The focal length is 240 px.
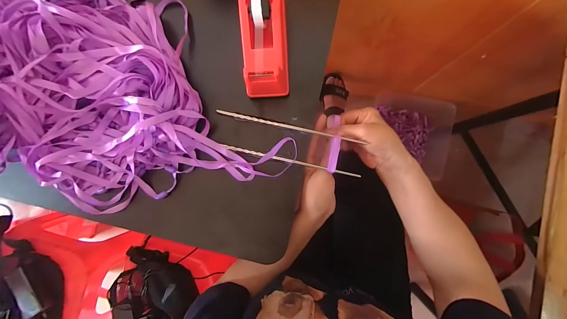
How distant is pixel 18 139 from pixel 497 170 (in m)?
1.484

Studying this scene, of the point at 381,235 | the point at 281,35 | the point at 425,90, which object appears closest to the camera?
the point at 281,35

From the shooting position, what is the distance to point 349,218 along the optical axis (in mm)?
674

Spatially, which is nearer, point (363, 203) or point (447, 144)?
point (363, 203)

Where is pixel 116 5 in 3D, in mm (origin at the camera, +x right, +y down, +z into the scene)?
(-249, -230, 366)

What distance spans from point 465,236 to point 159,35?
514 millimetres

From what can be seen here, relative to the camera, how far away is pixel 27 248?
2.447 feet

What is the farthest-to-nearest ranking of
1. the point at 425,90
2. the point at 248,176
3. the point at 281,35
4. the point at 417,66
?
the point at 425,90 > the point at 417,66 > the point at 248,176 > the point at 281,35

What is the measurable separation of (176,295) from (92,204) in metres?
0.373

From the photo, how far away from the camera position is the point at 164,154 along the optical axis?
1.137ft

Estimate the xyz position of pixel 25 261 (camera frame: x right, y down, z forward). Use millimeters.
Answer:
(-780, 307, 740)

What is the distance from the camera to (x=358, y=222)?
67.0 centimetres

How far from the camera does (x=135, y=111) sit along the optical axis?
0.314m

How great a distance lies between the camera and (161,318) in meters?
0.640

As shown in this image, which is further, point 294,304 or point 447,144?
point 447,144

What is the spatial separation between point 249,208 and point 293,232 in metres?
0.075

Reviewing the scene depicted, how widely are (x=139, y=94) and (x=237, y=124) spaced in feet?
0.450

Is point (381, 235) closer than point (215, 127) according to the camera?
No

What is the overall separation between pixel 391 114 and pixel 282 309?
0.986 m

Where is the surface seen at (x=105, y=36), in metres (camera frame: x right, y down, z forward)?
(-0.244, -0.168, 0.335)

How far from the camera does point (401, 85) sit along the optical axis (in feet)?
2.882

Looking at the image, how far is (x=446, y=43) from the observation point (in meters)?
0.635

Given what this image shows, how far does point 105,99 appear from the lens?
1.052 feet
